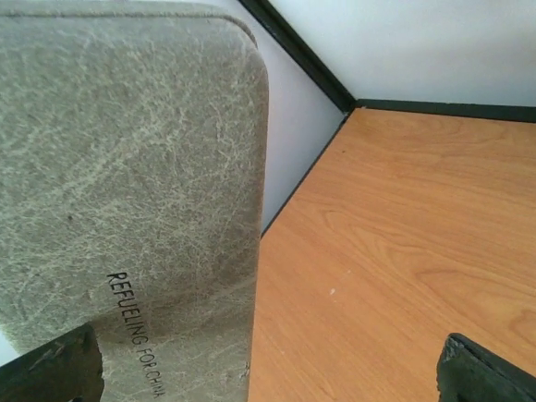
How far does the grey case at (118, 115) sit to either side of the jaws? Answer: Estimate: 2.9cm to the left.
